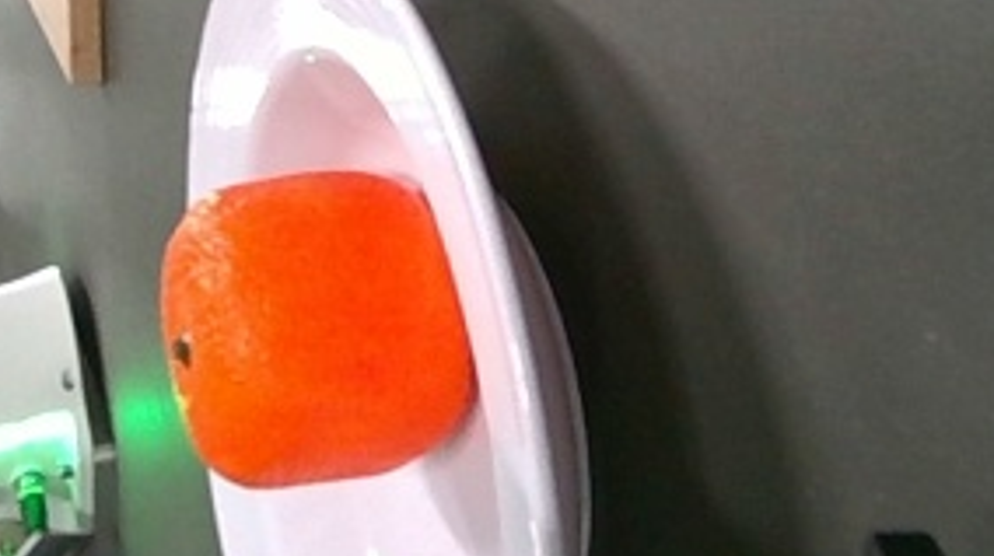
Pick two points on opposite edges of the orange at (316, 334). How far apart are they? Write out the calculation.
True size ~ 6.0 cm
Edge pixels: (287, 177), (343, 476)
Apparent size = sqrt((343 - 287)**2 + (476 - 177)**2) = 304 px
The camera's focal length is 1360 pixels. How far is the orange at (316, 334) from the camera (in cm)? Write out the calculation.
Depth = focal length * true size / apparent size = 1360 * 6.0 / 304 = 26.8 cm
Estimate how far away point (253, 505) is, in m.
0.355
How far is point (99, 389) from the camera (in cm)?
78.7
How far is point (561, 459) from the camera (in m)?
0.233
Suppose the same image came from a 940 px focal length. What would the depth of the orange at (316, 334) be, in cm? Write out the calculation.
Depth = focal length * true size / apparent size = 940 * 6.0 / 304 = 18.6 cm
